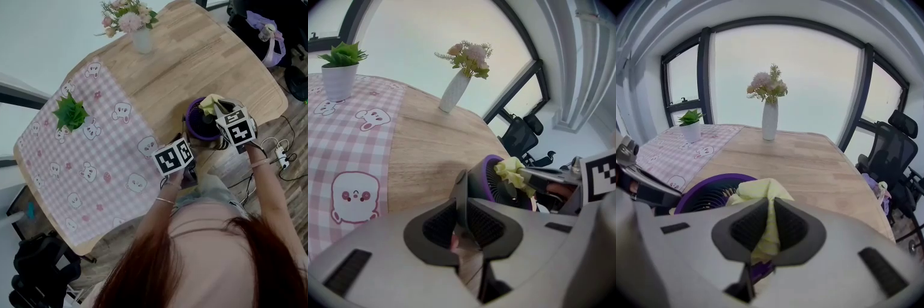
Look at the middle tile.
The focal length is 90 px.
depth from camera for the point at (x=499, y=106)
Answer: 42.7 in
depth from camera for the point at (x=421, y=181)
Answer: 6.0 in
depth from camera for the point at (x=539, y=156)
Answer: 79.6 in
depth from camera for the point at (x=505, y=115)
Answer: 51.0 in
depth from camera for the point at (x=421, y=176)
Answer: 6.3 in
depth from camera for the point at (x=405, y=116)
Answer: 8.9 in
